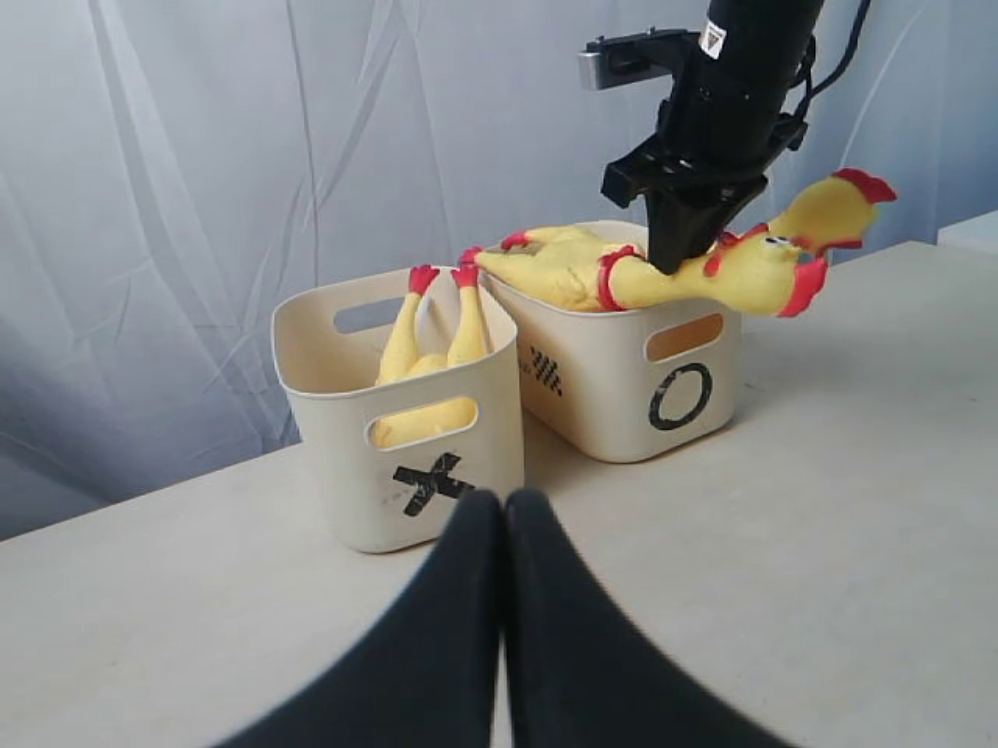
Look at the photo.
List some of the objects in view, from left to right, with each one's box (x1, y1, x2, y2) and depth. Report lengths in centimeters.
1. beige plastic bin: [271, 268, 524, 553], 54.9 cm
2. beige plastic bin: [483, 221, 741, 463], 60.5 cm

